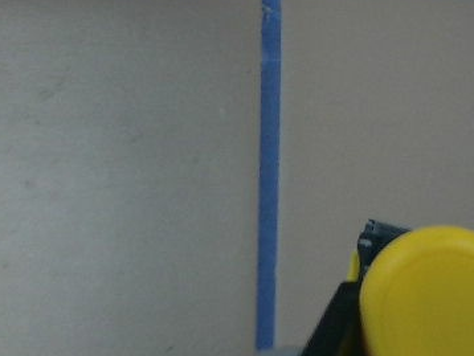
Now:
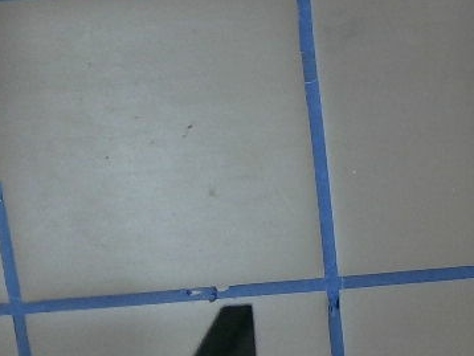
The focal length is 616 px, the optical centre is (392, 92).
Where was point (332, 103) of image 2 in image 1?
out of view
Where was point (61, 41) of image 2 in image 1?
out of view
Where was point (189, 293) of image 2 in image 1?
out of view
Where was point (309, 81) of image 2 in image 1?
out of view
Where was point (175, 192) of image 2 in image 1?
out of view
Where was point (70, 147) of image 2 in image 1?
out of view
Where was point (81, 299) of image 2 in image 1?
out of view
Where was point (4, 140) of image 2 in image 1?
out of view
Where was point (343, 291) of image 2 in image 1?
out of view
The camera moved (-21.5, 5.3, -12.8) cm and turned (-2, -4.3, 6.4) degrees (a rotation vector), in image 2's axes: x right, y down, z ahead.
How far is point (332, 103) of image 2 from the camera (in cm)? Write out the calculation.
Same point in image 1: out of view, so can't triangulate
Estimated depth ≈ 45.6 cm
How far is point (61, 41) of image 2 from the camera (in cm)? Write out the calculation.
Same point in image 1: out of view, so can't triangulate
Estimated depth ≈ 45.2 cm
